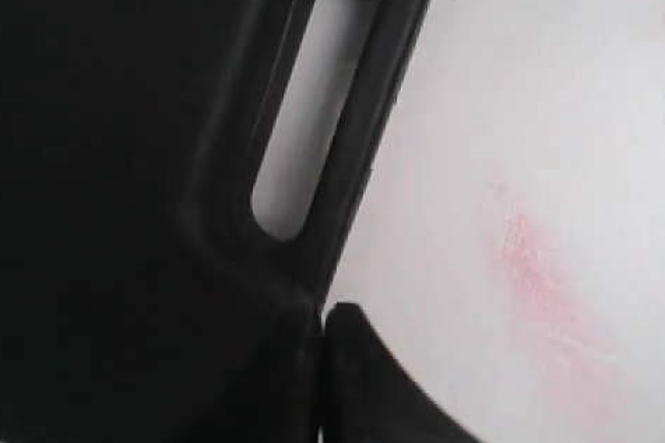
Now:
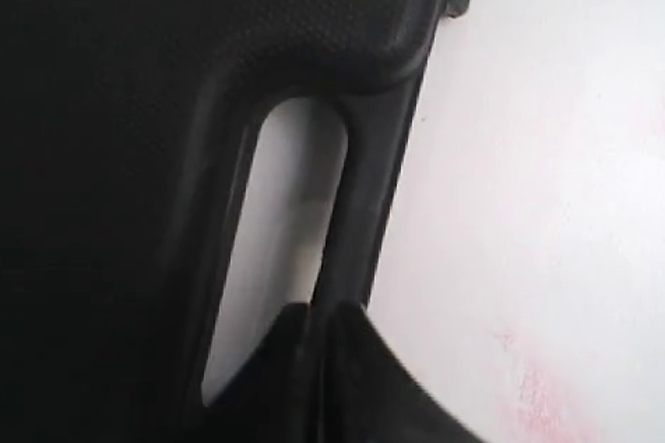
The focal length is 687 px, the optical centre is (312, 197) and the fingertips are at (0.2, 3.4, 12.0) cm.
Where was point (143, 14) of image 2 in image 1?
out of view
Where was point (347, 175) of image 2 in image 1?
[374, 30]
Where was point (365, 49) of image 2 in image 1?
out of view
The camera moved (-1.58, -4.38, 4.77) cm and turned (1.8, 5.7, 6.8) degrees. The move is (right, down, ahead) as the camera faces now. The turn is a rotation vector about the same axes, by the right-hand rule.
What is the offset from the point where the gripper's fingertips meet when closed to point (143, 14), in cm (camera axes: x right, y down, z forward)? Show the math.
Same point in image 1: out of view, so can't triangulate
Depth by eye ≈ 15.1 cm
Right of the camera = (x − centre x) × depth ÷ focal length = (143 − 312) × 15.1 ÷ 687 = -3.7 cm
Down from the camera = (y − centre y) × depth ÷ focal length = (14 − 197) × 15.1 ÷ 687 = -4.0 cm
Offset = (right, down, depth) − fingertips = (-3.7, -4.0, 15.1) − (0.2, 3.4, 12.0) = (-3.9, -7.4, 3.1) cm
Would the fingertips close on that exact spot? no
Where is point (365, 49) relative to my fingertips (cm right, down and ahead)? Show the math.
Same point in image 1: out of view, so can't triangulate
Depth by eye ≈ 15.0 cm
Right of the camera = (x − centre x) × depth ÷ focal length = (365 − 312) × 15.0 ÷ 687 = 1.2 cm
Down from the camera = (y − centre y) × depth ÷ focal length = (49 − 197) × 15.0 ÷ 687 = -3.2 cm
Offset = (right, down, depth) − fingertips = (1.2, -3.2, 15.0) − (0.2, 3.4, 12.0) = (1.0, -6.6, 3.0) cm
Would the fingertips close on that exact spot? no
